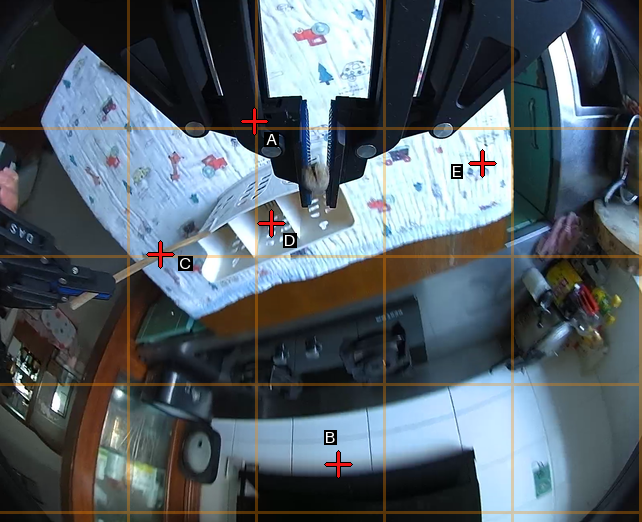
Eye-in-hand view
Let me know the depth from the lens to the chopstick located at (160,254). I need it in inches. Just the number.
9.2
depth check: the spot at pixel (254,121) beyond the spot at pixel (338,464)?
no
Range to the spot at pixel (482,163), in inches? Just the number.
13.1
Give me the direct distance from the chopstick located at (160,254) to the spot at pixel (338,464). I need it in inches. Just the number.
37.0
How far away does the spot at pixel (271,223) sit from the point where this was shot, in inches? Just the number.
12.9
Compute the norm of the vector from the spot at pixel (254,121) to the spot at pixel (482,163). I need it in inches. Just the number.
16.7
